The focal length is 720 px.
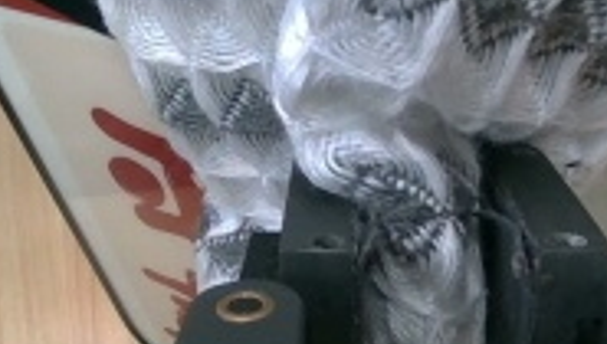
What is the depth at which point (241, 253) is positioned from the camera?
0.103 m

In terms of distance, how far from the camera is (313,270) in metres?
0.074

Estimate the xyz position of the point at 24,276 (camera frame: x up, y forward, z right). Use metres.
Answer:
(-0.044, 0.313, -0.118)

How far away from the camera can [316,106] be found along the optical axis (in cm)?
7.9

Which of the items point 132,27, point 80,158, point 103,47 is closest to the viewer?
point 132,27

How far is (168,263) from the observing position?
198 millimetres

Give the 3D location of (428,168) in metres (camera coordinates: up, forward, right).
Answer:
(0.000, 0.078, 0.014)

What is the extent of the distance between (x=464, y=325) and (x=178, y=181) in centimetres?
9.8

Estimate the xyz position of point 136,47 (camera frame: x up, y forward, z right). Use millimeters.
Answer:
(16, 91, -21)

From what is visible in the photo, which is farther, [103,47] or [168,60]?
[103,47]

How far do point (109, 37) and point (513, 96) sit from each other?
0.091 meters

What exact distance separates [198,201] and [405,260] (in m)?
0.096

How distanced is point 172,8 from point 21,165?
0.940 ft

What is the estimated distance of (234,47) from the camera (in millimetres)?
87

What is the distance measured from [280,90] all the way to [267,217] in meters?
0.026

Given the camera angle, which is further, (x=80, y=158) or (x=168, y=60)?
(x=80, y=158)

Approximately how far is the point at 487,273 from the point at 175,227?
4.45 inches

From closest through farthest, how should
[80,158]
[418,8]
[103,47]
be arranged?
[418,8]
[103,47]
[80,158]

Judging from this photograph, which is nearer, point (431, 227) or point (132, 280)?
point (431, 227)

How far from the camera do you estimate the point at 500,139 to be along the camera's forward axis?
85mm

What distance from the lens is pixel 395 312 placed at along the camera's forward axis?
8.1 centimetres

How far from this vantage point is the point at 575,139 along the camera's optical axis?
0.084 metres

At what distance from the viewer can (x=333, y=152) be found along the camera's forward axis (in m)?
0.080
